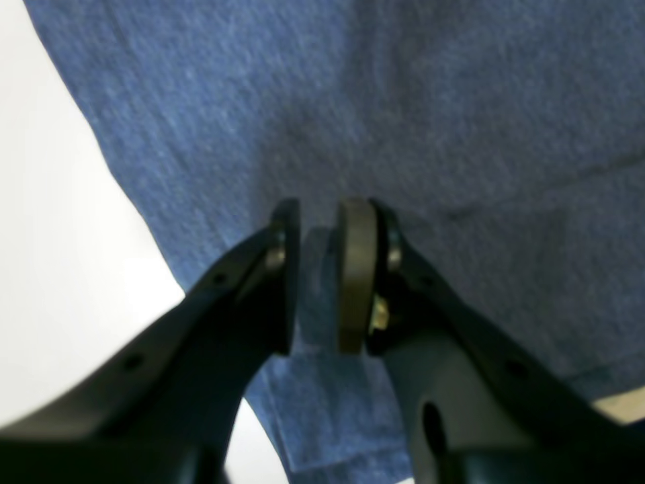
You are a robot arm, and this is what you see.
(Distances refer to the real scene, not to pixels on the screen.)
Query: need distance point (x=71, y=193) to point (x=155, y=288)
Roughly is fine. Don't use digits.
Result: Forty-six millimetres.
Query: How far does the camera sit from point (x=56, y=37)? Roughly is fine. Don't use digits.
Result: One hundred twenty-six millimetres.
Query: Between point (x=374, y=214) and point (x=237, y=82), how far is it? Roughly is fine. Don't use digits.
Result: Seventy-six millimetres.
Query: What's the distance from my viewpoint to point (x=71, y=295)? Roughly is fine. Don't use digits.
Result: One hundred fifty millimetres.
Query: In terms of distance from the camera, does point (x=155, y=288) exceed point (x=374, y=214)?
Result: Yes.
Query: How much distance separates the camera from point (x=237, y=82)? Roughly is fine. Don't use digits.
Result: One hundred thirty-two millimetres.
